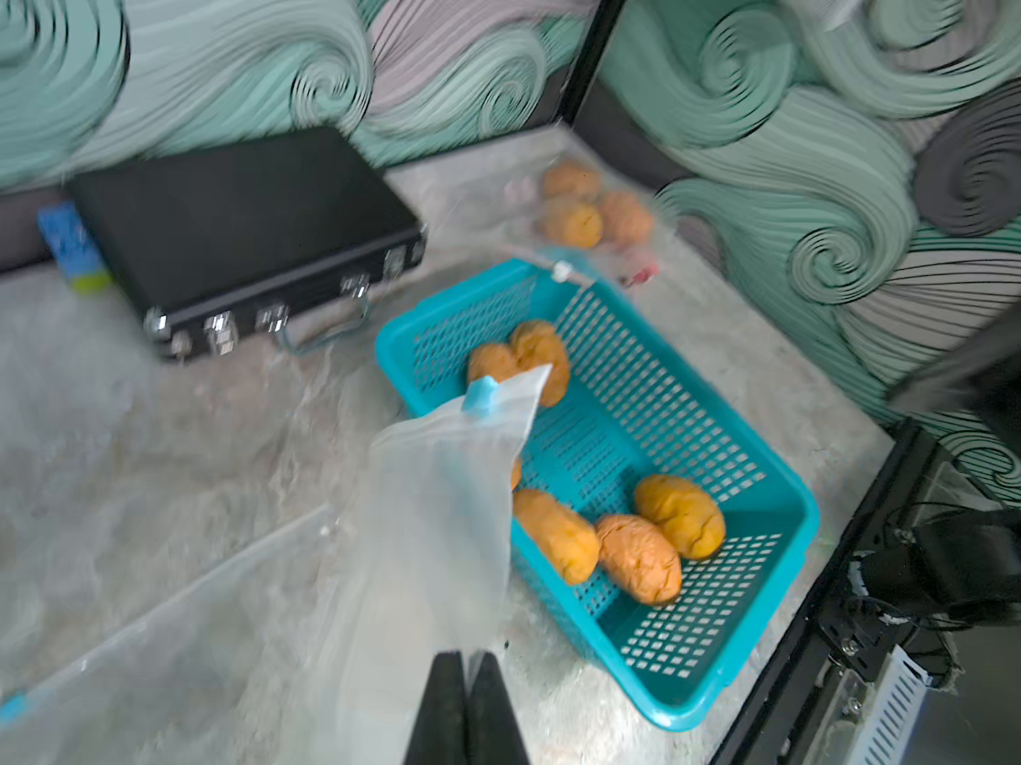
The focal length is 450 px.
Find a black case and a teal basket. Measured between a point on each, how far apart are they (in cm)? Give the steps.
Black case: pixel (237, 233), depth: about 45.0 cm
Teal basket: pixel (640, 421), depth: about 49.3 cm
Gap across the image: about 45.5 cm
Depth gap = 49.3 - 45.0 = 4.3 cm
Straight-line distance = sqrt(gap across the image^2 + depth gap^2) = sqrt(45.5^2 + 4.3^2) = 45.7 cm
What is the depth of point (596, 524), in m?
0.427
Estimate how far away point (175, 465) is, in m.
0.396
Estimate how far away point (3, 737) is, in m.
0.293
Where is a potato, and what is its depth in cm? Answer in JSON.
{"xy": [564, 535], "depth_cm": 38.2}
